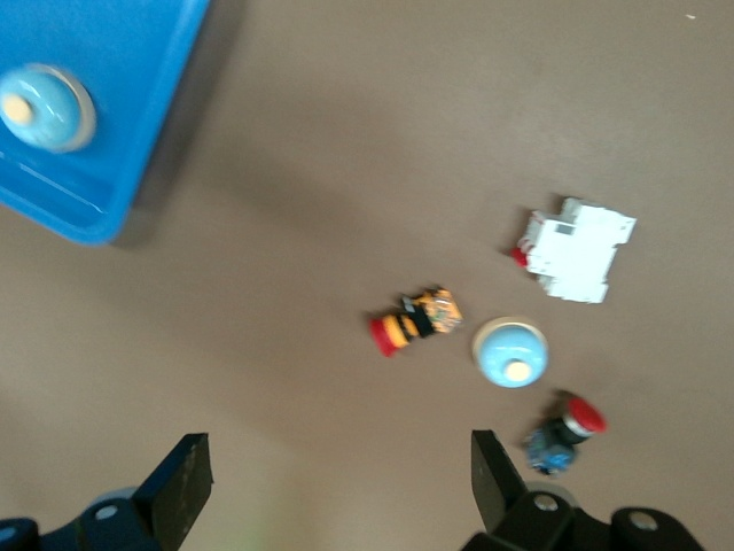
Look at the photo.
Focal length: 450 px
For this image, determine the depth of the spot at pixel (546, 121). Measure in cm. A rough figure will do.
35 centimeters.
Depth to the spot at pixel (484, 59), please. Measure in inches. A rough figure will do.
13 inches.
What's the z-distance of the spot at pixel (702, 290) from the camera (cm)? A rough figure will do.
39 centimeters.
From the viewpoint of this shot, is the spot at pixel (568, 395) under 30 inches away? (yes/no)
Yes.
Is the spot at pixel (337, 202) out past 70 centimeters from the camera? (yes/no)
No.
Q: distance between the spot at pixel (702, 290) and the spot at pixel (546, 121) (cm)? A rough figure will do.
21 centimeters.
